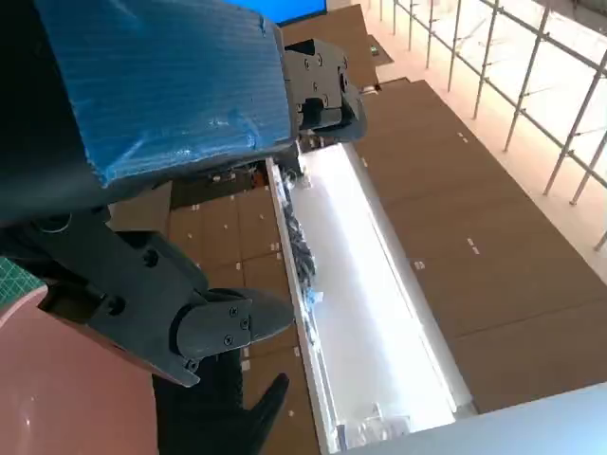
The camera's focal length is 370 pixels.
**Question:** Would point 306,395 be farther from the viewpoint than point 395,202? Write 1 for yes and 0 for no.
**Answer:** 0

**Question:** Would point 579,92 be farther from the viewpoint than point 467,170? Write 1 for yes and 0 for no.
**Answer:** 1

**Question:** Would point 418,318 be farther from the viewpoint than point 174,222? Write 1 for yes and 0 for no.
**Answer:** 0

